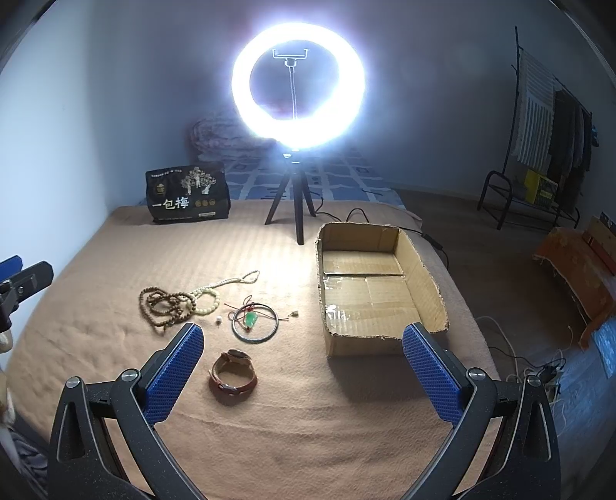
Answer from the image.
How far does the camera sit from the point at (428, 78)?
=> ~119.9 cm
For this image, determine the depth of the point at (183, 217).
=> ~57.4 cm
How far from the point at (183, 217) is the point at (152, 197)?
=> ~10.9 cm
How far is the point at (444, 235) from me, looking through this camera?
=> ~120.4 cm
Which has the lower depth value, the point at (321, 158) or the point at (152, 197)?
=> the point at (152, 197)
